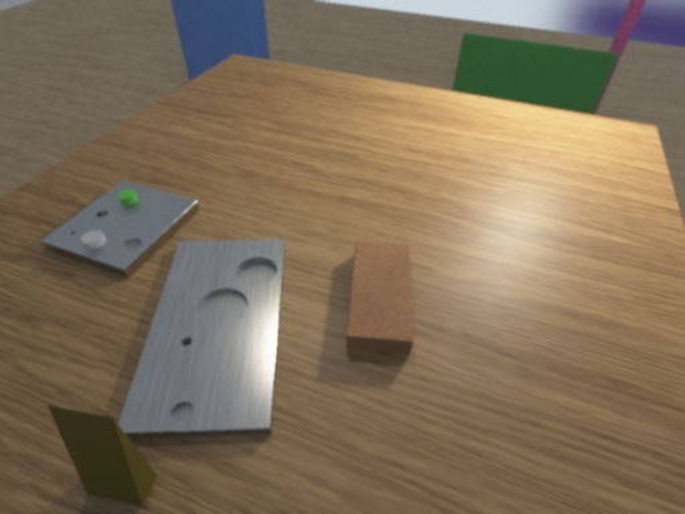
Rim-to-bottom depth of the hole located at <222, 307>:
0.6 cm
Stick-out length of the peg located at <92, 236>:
0.8 cm
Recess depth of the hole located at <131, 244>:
0.5 cm
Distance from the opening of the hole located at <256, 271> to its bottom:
0.9 cm
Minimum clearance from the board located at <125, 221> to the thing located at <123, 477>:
19.1 cm
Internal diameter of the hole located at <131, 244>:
2.1 cm
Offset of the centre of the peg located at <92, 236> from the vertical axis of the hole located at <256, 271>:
18.3 cm
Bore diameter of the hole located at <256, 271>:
4.3 cm
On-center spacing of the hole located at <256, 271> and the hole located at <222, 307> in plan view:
5.4 cm
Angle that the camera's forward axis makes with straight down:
46°
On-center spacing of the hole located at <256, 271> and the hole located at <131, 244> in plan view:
14.3 cm
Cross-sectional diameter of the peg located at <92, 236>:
2.2 cm
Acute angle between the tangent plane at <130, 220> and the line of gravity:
90°
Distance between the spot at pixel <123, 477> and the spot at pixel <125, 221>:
30.0 cm
